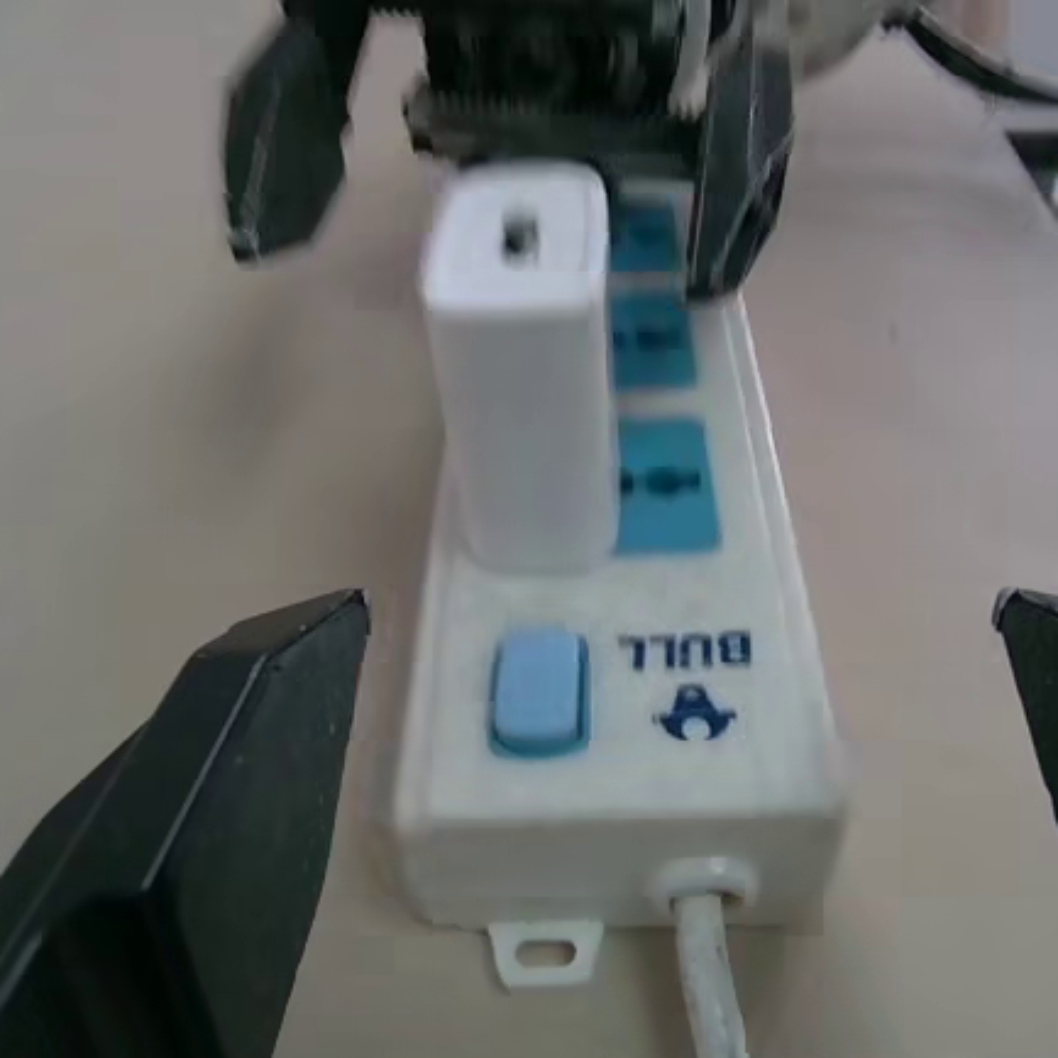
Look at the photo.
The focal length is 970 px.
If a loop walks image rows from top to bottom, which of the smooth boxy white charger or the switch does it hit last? The switch.
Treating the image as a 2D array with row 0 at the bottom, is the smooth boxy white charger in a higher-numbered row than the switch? Yes.
